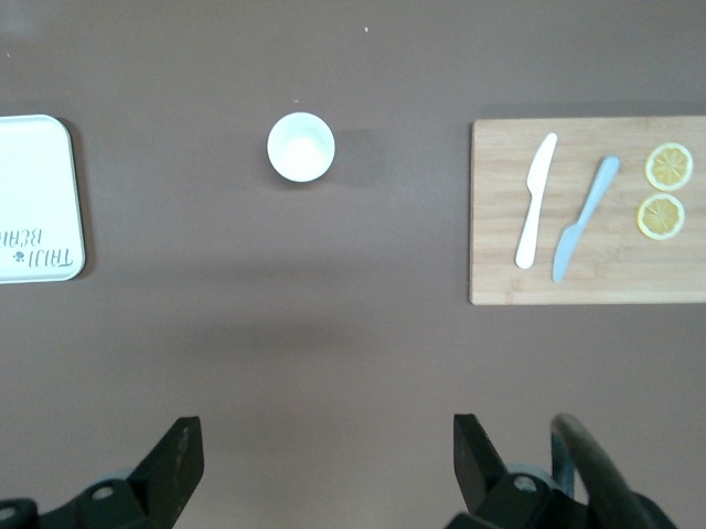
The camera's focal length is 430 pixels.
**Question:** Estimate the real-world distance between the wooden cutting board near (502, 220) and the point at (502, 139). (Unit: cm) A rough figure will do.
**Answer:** 10

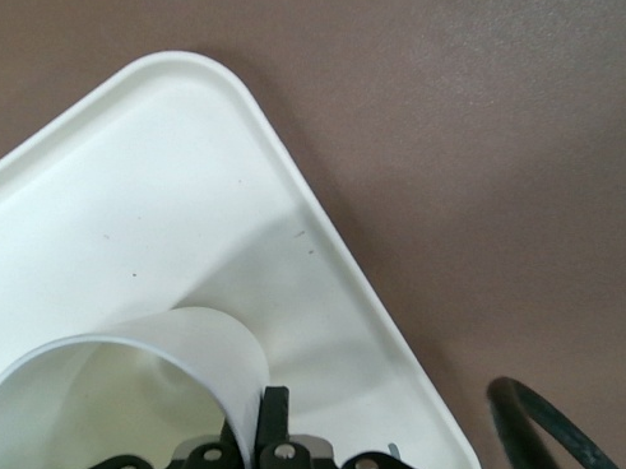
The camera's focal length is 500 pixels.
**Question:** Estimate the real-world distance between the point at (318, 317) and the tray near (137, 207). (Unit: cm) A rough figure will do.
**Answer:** 8

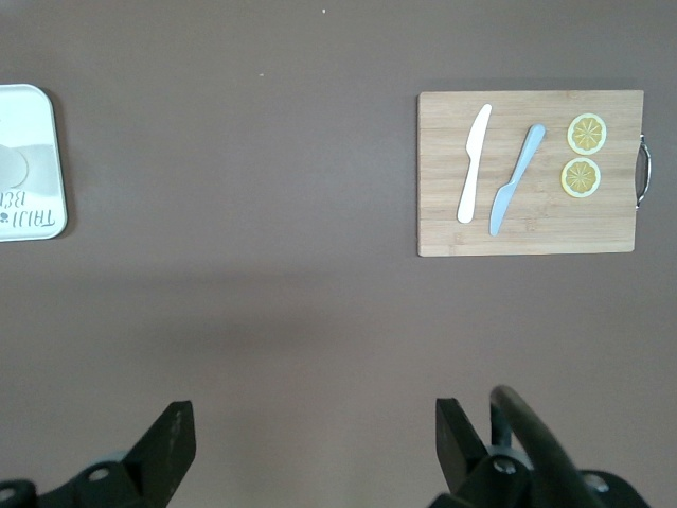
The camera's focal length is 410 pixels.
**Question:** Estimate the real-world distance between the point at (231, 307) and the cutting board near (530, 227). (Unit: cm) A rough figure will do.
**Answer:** 47

